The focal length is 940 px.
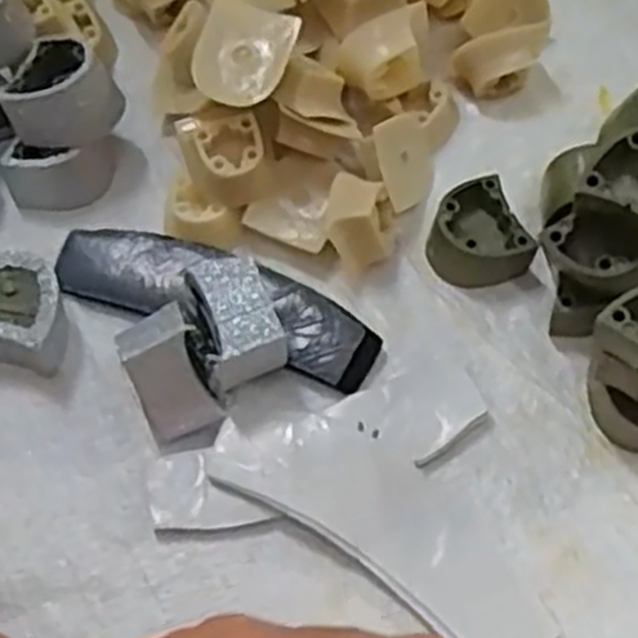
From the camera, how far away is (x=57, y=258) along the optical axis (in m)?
0.457

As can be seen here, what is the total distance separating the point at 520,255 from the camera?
43.2cm

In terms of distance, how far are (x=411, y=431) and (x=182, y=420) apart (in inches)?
3.85

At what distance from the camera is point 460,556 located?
38.0 cm

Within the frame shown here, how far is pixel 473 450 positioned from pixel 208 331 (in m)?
0.126

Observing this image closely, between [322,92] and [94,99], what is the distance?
10.8 cm

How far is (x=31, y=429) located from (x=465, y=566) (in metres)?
0.197

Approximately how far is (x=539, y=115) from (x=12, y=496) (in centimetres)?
31.5

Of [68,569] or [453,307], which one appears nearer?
[68,569]

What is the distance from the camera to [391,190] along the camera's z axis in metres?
0.444

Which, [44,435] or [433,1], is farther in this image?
[433,1]

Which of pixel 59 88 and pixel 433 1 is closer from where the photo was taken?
pixel 59 88

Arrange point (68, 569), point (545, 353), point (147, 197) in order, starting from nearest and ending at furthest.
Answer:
point (68, 569)
point (545, 353)
point (147, 197)

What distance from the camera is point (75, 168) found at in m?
0.462

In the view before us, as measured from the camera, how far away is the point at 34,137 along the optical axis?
45.4 cm

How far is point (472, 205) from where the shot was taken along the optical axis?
450 mm

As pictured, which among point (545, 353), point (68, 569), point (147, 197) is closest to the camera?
point (68, 569)

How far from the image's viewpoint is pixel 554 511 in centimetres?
39.1

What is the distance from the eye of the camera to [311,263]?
45.5 centimetres

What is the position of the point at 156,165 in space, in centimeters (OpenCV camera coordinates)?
(-8.3, -7.8, 48.3)

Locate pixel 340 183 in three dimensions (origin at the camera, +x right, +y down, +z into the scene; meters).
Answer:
(0.010, -0.063, 0.440)

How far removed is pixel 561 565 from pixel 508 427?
6.4cm

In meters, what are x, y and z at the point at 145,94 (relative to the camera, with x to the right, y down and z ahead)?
(-0.091, -0.117, 0.493)
